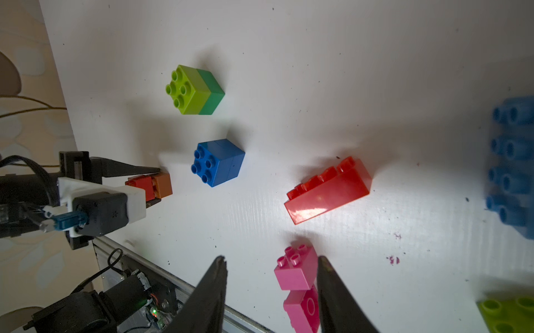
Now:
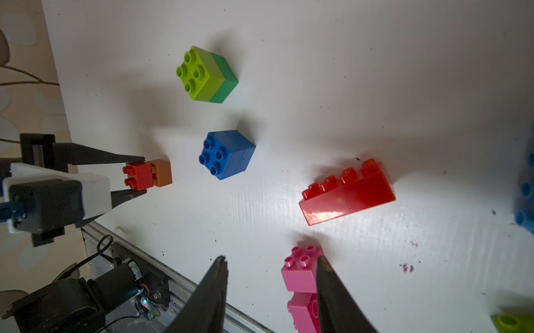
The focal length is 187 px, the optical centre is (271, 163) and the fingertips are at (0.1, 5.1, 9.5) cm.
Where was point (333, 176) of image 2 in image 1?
[316, 176]
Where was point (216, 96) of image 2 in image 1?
[205, 109]
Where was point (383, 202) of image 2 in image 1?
[360, 196]
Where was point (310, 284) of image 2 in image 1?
[301, 282]
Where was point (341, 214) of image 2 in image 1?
[322, 211]
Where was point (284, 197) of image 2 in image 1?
[275, 199]
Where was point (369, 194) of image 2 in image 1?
[346, 189]
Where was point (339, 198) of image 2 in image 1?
[319, 196]
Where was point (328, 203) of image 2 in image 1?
[310, 201]
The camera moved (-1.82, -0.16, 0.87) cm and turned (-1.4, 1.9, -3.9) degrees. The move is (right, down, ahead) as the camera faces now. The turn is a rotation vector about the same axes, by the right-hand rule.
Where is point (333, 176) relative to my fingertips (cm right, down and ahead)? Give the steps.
Match in image 1: (316, 176)
Lens distortion: small
Corrected for the turn = (316, 176) rotated by (1.4, -1.9, 3.9) degrees = (309, 174)
Disparity in x = 309 - 333 = -24 px
Pixels from centre = 309 - 271 = 38 px
Depth = (focal length * move right - pixels from centre * move ahead) / disparity = (187 * (-1.82) - 38 * 0.87) / (-24) = (-340.34 - 33.06) / (-24) = -373.4 / (-24) = 15.6 cm
Right of the camera = (x - centre x) * depth / focal length = (333 - 271) * 15.6 / 187 = 5.2 cm
Down from the camera = (y - centre y) * depth / focal length = (176 - 163) * 15.6 / 187 = 1.1 cm
Offset = (right, down, depth) - fingertips = (5.2, 1.1, 15.6) - (0.1, 5.1, 9.5) = (5.1, -4.0, 6.1) cm
Between the fingers? no
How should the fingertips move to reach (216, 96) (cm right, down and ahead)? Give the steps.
Match in image 1: (205, 109)
Lens distortion: small
Corrected for the turn = (205, 109) rotated by (1.4, -1.9, 3.9) degrees = (201, 99)
Disparity in x = 201 - 216 = -15 px
Pixels from centre = 201 - 271 = -70 px
Depth = (focal length * move right - pixels from centre * move ahead) / disparity = (187 * (-1.82) - (-70) * 0.87) / (-15) = (-340.34 - (-60.9)) / (-15) = -279.44 / (-15) = 18.6 cm
Right of the camera ≈ -5.4 cm
Down from the camera ≈ -6.2 cm
Offset = (right, down, depth) - fingertips = (-5.4, -6.2, 18.6) - (0.1, 5.1, 9.5) = (-5.5, -11.3, 9.1) cm
Between the fingers? no
